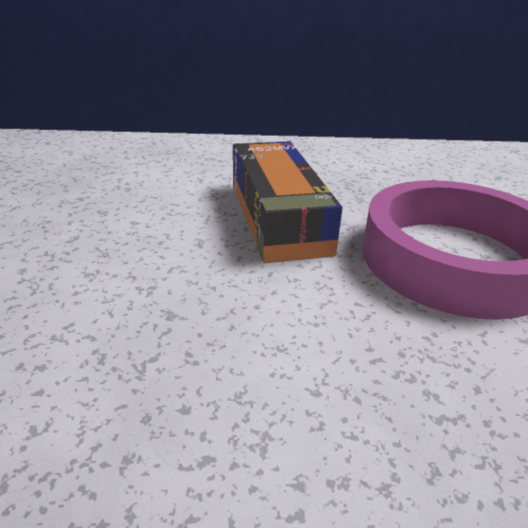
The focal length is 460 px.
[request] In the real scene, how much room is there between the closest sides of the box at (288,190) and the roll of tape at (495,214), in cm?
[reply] 1.5
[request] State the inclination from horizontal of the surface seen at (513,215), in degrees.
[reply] 90
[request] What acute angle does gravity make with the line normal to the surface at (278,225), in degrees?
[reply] 90
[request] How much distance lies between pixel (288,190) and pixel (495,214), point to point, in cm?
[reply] 11.8
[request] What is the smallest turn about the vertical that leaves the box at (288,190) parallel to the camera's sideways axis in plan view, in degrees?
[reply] 78
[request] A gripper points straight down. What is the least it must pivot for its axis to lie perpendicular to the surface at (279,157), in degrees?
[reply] 0
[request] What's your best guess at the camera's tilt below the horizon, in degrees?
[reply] 34
